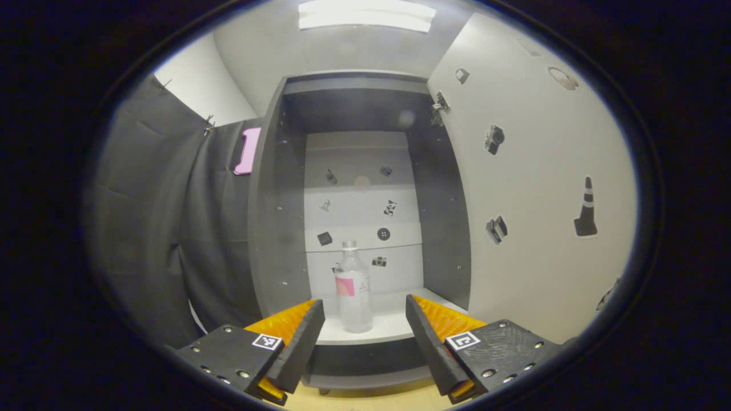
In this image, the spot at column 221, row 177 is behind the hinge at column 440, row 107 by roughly 16.9in.
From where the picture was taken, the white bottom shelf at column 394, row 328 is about 11.4in away.
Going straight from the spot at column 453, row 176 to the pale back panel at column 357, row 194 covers 12.3in.
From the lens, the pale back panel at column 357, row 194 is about 22.9in away.
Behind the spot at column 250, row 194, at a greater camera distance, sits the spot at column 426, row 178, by 10.0in.
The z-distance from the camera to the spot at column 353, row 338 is 10.1in.
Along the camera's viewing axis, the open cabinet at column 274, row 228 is 12.0in out.
